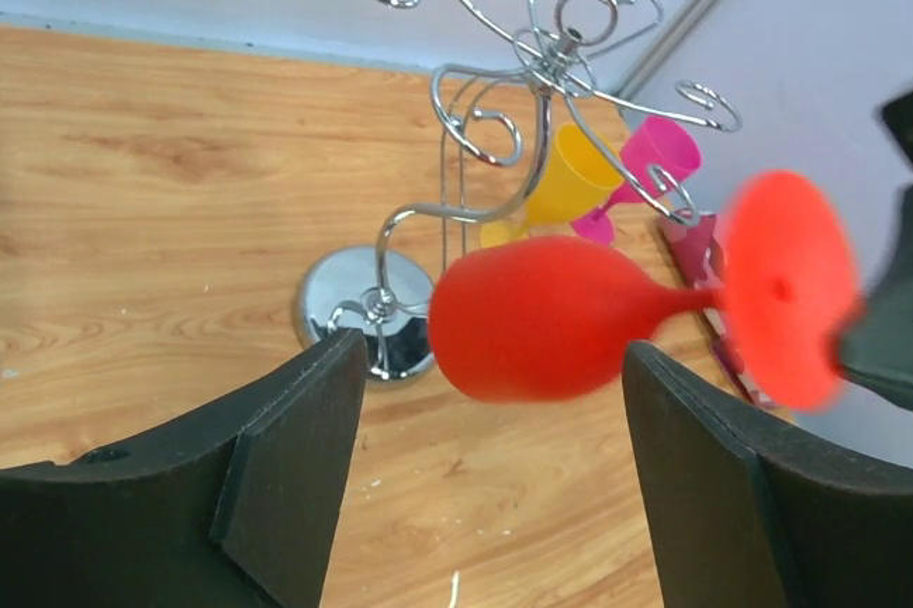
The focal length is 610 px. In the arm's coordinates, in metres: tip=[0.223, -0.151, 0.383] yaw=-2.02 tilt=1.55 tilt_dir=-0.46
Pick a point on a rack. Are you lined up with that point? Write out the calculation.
Rack: pixel (362, 283)
Going straight down, the gripper lands at: (242, 600)
Error right in the picture ≈ 0.032 m
Error up in the picture ≈ 0.265 m
Picture right, in the arm's axes = (cos(yaw), sin(yaw)) = (cos(-2.02), sin(-2.02)) = (-0.434, -0.901)
Picture up, in the arm's axes = (-sin(yaw), cos(yaw)) = (0.901, -0.434)
Move = error right × picture right + error up × picture up = 0.032 × (-0.434, -0.901) + 0.265 × (0.901, -0.434) = (0.225, -0.144) m
Goal = tip + move = (0.223, -0.151) + (0.225, -0.144) = (0.448, -0.295) m
Distance to move = √(0.225² + (-0.144)²) = 0.267 m
Lined up (within 0.02 m)? 0.267 ≥ 0.02, so no
